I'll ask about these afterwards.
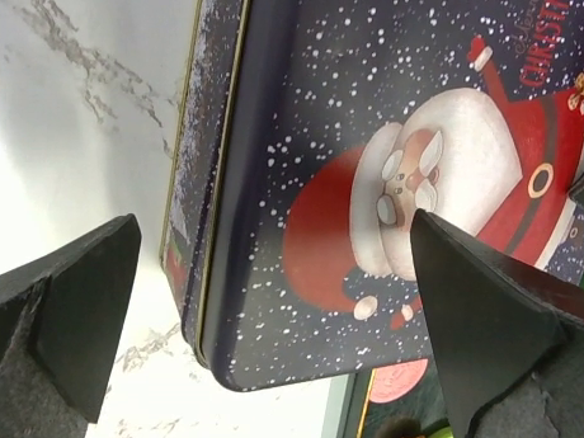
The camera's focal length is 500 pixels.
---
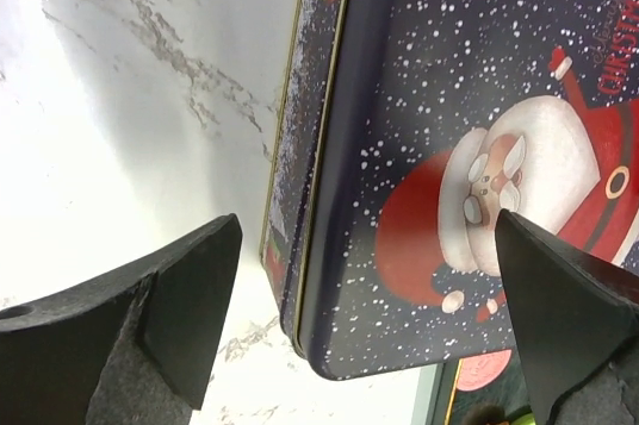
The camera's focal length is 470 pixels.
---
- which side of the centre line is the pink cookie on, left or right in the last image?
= right
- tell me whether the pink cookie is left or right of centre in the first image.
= right
